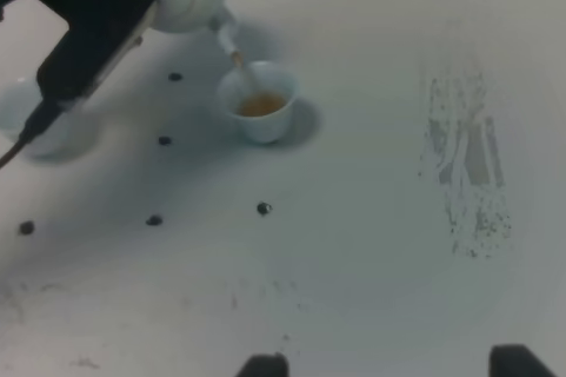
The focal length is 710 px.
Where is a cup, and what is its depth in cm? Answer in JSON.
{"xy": [264, 77], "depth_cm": 49.7}
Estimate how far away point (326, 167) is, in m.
0.489
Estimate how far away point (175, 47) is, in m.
0.593
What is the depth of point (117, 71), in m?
0.579
